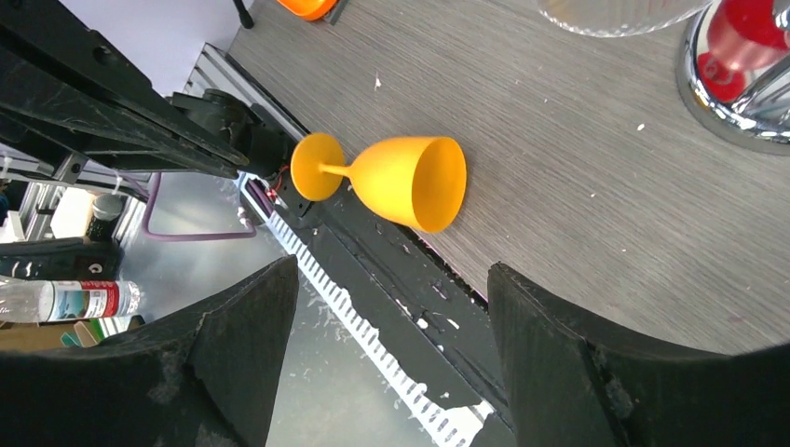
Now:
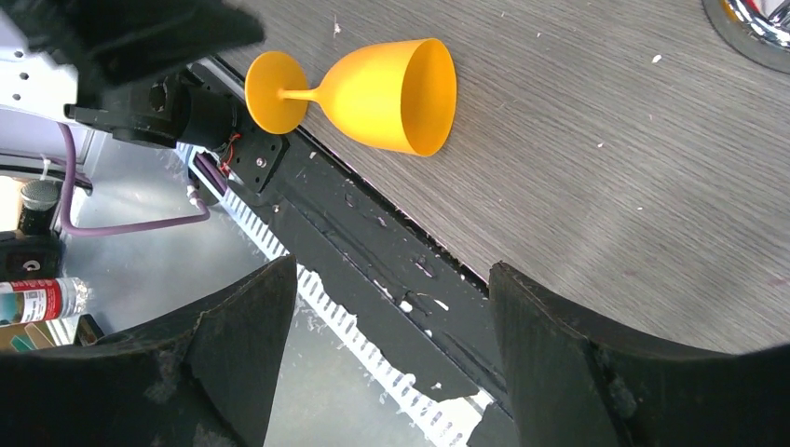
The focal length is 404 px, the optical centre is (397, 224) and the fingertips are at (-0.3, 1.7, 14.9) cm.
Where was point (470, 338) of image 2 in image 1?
[477, 354]
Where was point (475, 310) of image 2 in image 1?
[482, 330]
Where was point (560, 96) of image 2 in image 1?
[561, 152]
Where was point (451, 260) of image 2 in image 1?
[464, 285]
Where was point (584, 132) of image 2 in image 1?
[580, 183]
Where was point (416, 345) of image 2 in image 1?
[429, 358]
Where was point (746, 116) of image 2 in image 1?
[712, 180]
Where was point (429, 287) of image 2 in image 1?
[444, 308]
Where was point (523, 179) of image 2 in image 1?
[527, 219]
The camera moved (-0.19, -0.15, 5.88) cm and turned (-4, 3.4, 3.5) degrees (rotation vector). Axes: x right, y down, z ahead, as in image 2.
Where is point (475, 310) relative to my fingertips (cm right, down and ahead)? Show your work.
Match in image 1: (482, 330)
Lens distortion: small
Corrected for the turn = (482, 330) rotated by (4, -3.4, -3.5) degrees = (461, 295)
Disparity in y = 295 - 310 = -15 px
Pixels from centre = 295 - 224 = 71 px
Depth = (focal length * move down - pixels from centre * move ahead) / disparity = (404 * (-0.15) - 71 * 5.88) / (-15) = (-60.6 - 417.48) / (-15) = -478.08 / (-15) = 31.9 cm
Right of the camera = (x - centre x) * depth / focal length = (475 - 397) * 31.9 / 404 = 6.2 cm
Down from the camera = (y - centre y) * depth / focal length = (310 - 224) * 31.9 / 404 = 6.8 cm
Offset = (right, down, depth) - fingertips = (6.2, 6.8, 31.9) - (-0.3, 1.7, 14.9) = (6.5, 5.1, 17.0) cm
Is that point where the fingertips would close? no
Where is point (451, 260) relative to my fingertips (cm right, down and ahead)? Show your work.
Match in image 1: (464, 285)
Lens distortion: small
Corrected for the turn = (464, 285) rotated by (4, -3.4, -3.5) degrees = (442, 253)
Disparity in x = 442 - 451 = -9 px, too small to triangulate
Estimated depth ≈ 33.5 cm
Right of the camera = (x - centre x) * depth / focal length = (451 - 397) * 33.5 / 404 = 4.5 cm
Down from the camera = (y - centre y) * depth / focal length = (260 - 224) * 33.5 / 404 = 3.0 cm
Offset = (right, down, depth) - fingertips = (4.5, 3.0, 33.5) - (-0.3, 1.7, 14.9) = (4.8, 1.3, 18.6) cm
Is that point where the fingertips would close? no
